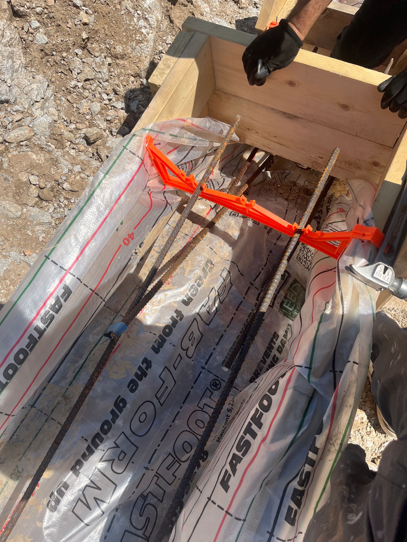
How far away does the black work glove at (271, 52) sit from the point where this was shot? Answer in millimeters. Tell me briefly.
It's about 852 millimetres away.

how long is the orange plastic spacer clip at (260, 212) actually, not in the image
Answer in millimeters. Tell me briefly.
Approximately 513 millimetres.

I'd like the distance from the camera to the orange plastic spacer clip at (260, 212). Answer in millimeters. Tell me briefly.
About 864 millimetres from the camera.

